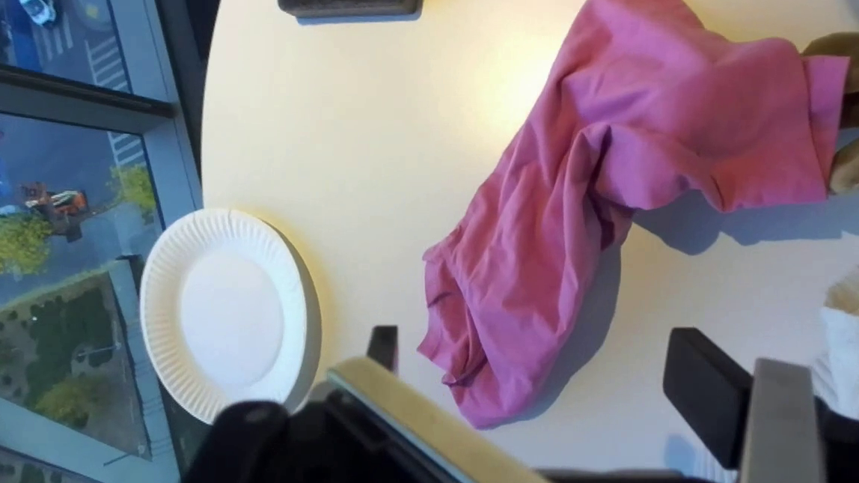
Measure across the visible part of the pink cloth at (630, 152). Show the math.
Actual size: about 29.1 cm
Endpoints: (426, 296), (788, 42)
Apparent size = sqrt((788 - 426)^2 + (296 - 42)^2) = 442 px
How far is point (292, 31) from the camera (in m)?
0.51
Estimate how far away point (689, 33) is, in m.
0.33
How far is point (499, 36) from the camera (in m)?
0.44
